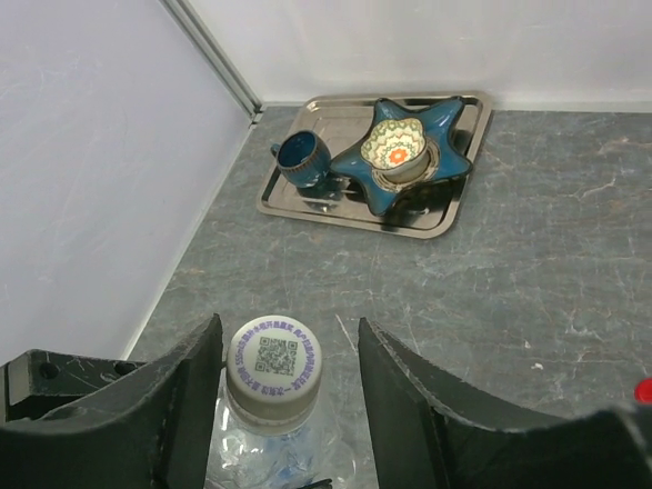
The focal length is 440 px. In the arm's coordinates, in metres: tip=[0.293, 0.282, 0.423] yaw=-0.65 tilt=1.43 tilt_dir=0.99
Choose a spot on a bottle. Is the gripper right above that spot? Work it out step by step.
Bottle: at (271, 410)
Spot straight below the gripper: (290, 328)
Gap right in the picture ≈ -0.002 m
Gap up in the picture ≈ -0.029 m
Picture right, in the arm's axes = (cos(yaw), sin(yaw)) = (cos(-0.65), sin(-0.65)) = (0.796, -0.605)
Picture up, in the arm's axes = (-sin(yaw), cos(yaw)) = (0.605, 0.796)
Move = gap right * picture right + gap up * picture up = -0.002 * (0.796, -0.605) + (-0.029) * (0.605, 0.796) = (-0.019, -0.022) m
Goal = tip + move = (0.293, 0.282) + (-0.019, -0.022) = (0.274, 0.260) m
Distance to move = sqrt((-0.019)^2 + (-0.022)^2) = 0.029 m
Lined up (within 0.02 m)? 0.029 >= 0.02, so no
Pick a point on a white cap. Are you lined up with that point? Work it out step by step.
White cap: at (273, 360)
Spot straight below the gripper: (290, 328)
Gap right in the picture ≈ 0.001 m
Gap up in the picture ≈ -0.014 m
Picture right, in the arm's axes = (cos(yaw), sin(yaw)) = (cos(-0.65), sin(-0.65)) = (0.796, -0.605)
Picture up, in the arm's axes = (-sin(yaw), cos(yaw)) = (0.605, 0.796)
Move = gap right * picture right + gap up * picture up = 0.001 * (0.796, -0.605) + (-0.014) * (0.605, 0.796) = (-0.008, -0.012) m
Goal = tip + move = (0.293, 0.282) + (-0.008, -0.012) = (0.285, 0.270) m
Distance to move = sqrt((-0.008)^2 + (-0.012)^2) = 0.014 m
Lined up (within 0.02 m)? 0.014 < 0.02, so yes
